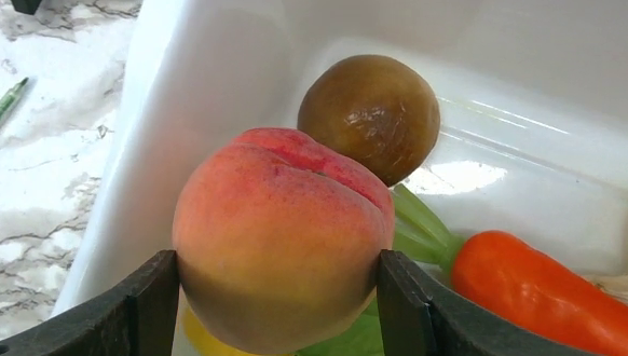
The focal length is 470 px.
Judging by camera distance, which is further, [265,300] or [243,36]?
[243,36]

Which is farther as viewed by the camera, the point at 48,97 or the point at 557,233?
the point at 48,97

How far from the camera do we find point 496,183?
265mm

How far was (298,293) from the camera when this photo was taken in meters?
0.125

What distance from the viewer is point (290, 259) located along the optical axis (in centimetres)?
12.3

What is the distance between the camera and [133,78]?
14.0cm

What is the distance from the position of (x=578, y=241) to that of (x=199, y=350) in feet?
0.698

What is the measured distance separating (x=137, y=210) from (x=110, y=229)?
1.1 centimetres

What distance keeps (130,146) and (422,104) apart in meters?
0.157

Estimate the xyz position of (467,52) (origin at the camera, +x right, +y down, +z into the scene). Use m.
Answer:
(0.077, -0.063, 0.239)

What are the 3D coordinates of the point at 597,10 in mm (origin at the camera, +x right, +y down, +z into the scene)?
(101, -60, 171)

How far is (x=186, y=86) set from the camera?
0.495 feet

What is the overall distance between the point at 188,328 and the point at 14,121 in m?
0.187

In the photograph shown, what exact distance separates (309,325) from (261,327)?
0.53 inches

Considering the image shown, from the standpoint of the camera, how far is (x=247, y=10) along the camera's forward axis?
17.3 cm

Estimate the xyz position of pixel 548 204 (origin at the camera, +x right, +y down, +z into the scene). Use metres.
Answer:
(0.131, 0.015, 0.262)

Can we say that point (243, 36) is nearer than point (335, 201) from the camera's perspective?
No

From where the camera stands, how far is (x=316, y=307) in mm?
128

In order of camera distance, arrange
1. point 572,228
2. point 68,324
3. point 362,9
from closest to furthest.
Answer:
point 68,324, point 362,9, point 572,228

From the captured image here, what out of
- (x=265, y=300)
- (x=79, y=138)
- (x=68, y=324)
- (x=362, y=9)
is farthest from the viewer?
(x=79, y=138)

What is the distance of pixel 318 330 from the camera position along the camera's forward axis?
13.3 centimetres

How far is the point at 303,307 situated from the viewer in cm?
12.7

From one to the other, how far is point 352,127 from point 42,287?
0.223 metres
